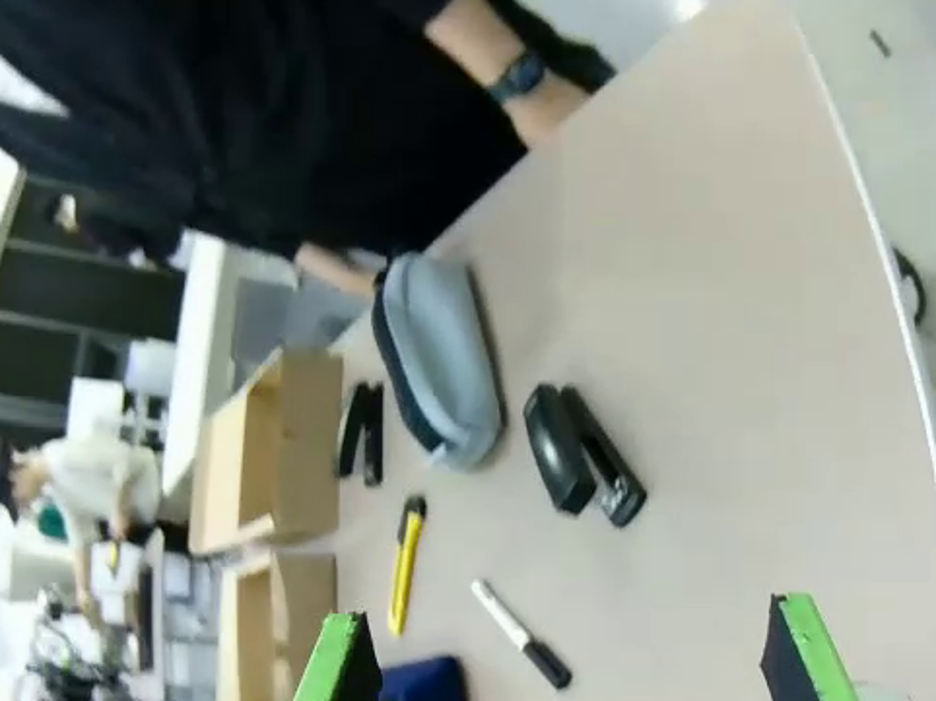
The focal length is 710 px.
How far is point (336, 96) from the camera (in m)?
0.636
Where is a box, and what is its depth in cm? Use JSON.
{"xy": [278, 597], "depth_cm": 81.6}
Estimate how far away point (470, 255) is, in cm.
68.4
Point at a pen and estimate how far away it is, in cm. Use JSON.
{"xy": [536, 651], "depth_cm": 51.6}
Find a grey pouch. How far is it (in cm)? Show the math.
Location: (424, 311)
Edge pixels: (388, 374), (486, 348)
Span in pixels = √((486 − 388)² + (374 − 348)²) = 101 px
True span ≈ 8.7 cm
Depth = focal length × true span ÷ span in pixels = 710 × 8.7 ÷ 101 = 61.2 cm
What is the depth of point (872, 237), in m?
0.344
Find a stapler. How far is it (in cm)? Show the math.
Location: (568, 435)
Edge pixels: (530, 395), (619, 525)
Span in pixels = √((619 − 530)² + (525 − 395)²) = 158 px
True span ≈ 10.7 cm
Depth = focal length × true span ÷ span in pixels = 710 × 10.7 ÷ 158 = 48.1 cm
